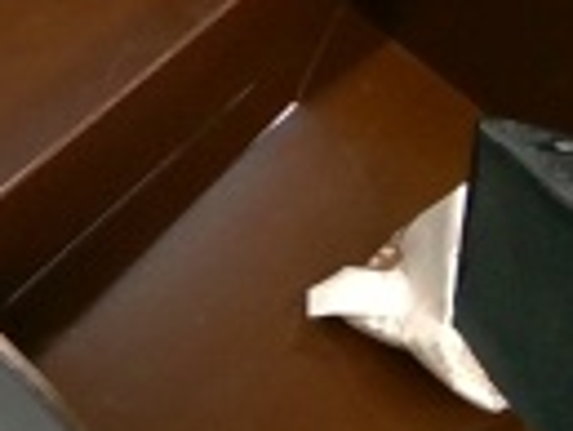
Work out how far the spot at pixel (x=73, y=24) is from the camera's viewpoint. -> 210 millimeters.
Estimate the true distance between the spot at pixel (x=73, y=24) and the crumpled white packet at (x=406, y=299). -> 93 millimeters.
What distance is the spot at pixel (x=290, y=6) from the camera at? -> 191 millimeters.
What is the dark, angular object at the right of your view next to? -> It is next to a crumpled white item.
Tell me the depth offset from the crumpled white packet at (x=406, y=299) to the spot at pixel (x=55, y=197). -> -29 millimeters.
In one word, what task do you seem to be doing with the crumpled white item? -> Grasping
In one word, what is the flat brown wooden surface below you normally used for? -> Support
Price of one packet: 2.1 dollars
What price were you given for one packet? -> 2.1 dollars
